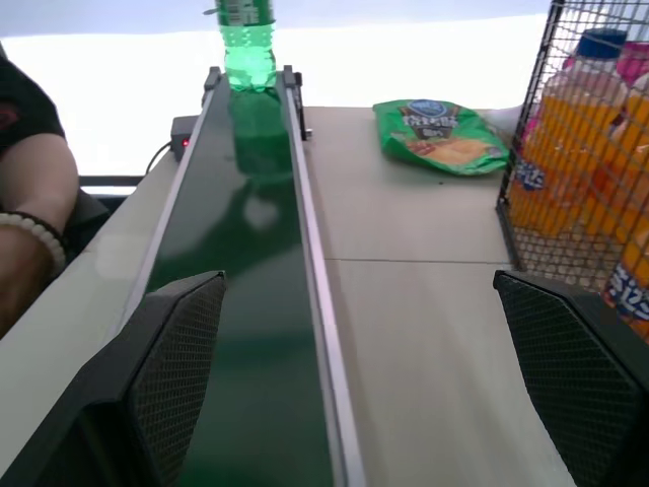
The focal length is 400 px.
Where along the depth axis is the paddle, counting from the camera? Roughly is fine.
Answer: Not in the image
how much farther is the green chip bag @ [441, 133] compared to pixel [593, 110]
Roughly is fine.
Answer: 205 mm
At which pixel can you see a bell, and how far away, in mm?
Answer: Not in this picture
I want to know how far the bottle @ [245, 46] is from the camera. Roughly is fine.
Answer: 449 mm
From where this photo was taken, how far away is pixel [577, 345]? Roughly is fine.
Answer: 70 mm
